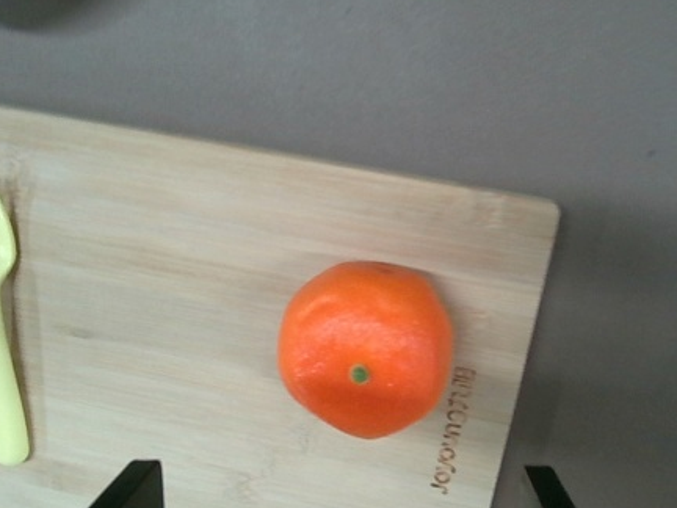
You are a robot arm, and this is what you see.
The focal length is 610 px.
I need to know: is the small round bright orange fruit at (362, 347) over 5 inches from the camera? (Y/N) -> Y
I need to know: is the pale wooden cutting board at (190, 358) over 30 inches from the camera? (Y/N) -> N
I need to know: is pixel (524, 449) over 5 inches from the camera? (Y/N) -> Y
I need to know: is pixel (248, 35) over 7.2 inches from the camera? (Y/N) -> Y
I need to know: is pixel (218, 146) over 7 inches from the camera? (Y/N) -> Y
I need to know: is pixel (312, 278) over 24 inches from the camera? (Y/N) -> N
